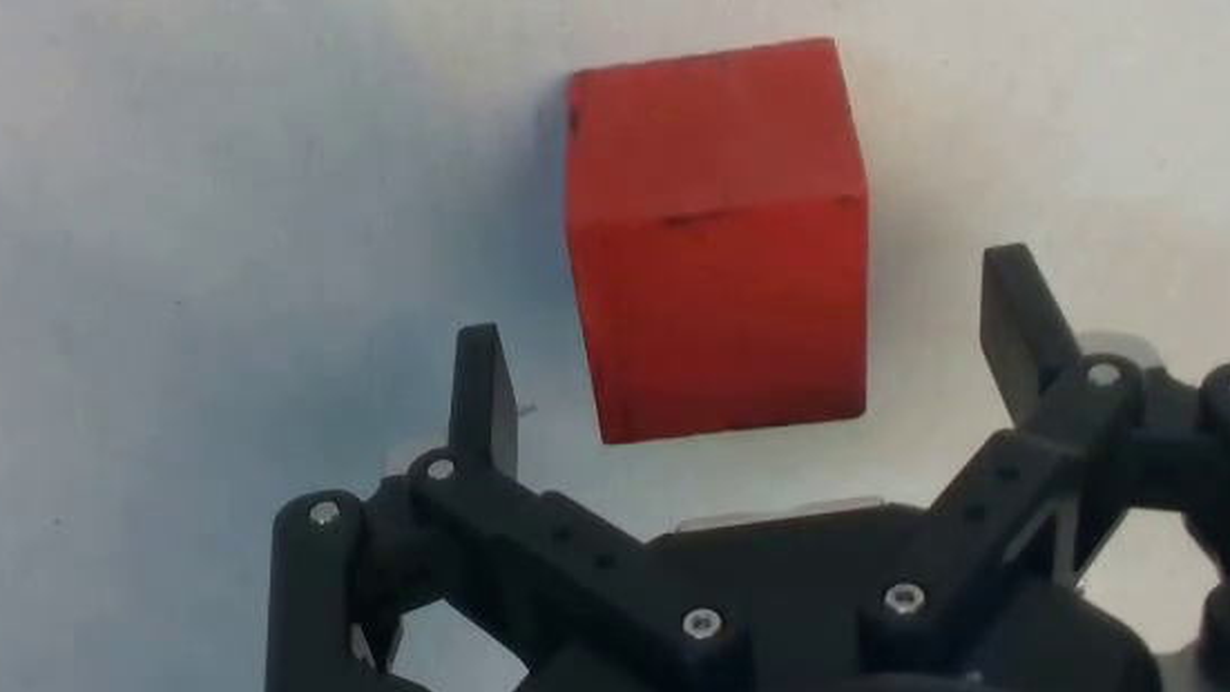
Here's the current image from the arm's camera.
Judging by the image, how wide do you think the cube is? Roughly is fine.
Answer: roughly 48 mm
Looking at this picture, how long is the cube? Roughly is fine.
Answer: Around 68 mm, longest side.
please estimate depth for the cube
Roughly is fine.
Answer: I'd say 220 mm.
